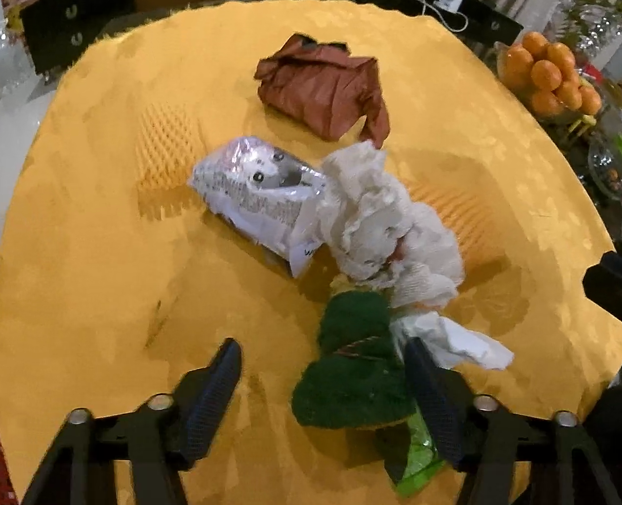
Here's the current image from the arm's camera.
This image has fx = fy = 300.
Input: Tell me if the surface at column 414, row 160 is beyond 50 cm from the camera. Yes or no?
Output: No.
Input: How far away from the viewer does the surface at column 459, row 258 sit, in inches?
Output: Depth: 5.2 in.
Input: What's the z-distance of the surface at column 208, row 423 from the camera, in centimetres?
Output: Estimated at 7.6 cm.
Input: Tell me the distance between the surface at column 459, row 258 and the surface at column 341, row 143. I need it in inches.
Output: That's roughly 4.8 in.
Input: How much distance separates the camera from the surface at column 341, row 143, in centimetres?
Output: 20.8 cm or so.
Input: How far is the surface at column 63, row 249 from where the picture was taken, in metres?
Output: Looks like 0.134 m.
